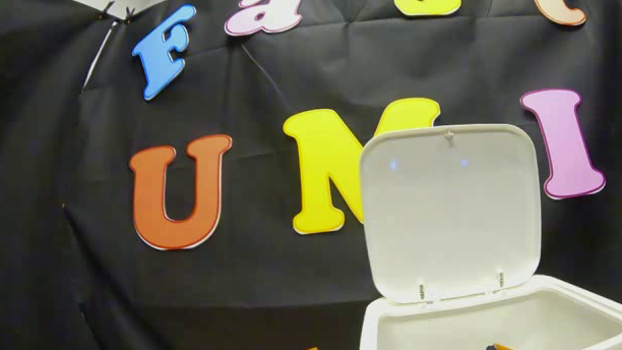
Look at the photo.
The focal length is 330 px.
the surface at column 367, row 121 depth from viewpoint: 0.690 meters
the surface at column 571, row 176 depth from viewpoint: 0.534 meters
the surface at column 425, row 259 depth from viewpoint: 0.297 meters
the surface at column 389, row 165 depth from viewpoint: 0.305 meters
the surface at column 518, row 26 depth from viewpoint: 0.636 meters
